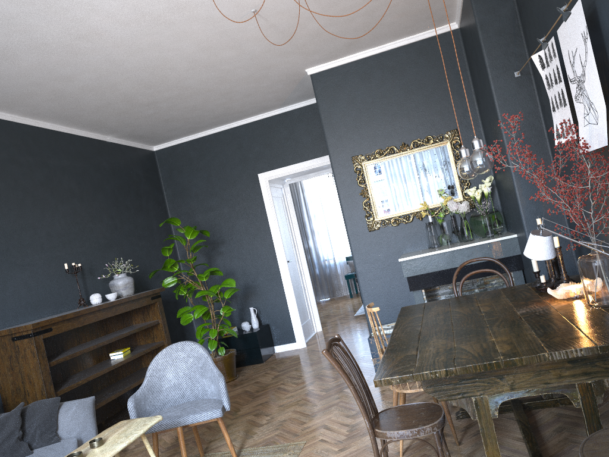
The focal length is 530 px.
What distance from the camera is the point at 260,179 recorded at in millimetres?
6707

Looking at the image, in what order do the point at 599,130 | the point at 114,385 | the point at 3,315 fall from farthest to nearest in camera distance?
1. the point at 114,385
2. the point at 3,315
3. the point at 599,130

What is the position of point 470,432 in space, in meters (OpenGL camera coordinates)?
(0.97, -1.14, -3.08)

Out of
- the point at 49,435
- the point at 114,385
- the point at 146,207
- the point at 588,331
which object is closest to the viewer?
the point at 588,331

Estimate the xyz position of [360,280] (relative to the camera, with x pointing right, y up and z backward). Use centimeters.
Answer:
(57, -44, -534)

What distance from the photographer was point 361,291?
534 centimetres

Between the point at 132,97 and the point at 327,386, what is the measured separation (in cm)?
324

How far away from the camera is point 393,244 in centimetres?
524

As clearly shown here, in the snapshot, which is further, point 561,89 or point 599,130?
point 561,89

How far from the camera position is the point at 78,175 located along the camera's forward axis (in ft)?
17.9

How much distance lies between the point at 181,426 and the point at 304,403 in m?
1.33

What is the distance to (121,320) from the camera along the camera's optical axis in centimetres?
553

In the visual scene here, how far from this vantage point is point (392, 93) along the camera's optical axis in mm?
5173

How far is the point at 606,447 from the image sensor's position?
66.3 inches

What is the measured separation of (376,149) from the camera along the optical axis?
17.2ft

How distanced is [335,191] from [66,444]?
27.6 ft

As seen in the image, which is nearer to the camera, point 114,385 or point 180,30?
point 180,30

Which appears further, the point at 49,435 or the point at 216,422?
the point at 216,422

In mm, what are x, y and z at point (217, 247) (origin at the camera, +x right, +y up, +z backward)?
(-1138, -136, -6933)

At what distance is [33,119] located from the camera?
16.3 feet

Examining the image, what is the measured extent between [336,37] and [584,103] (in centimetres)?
262

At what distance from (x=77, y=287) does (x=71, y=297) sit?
0.14 meters

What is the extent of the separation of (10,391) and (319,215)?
310 inches
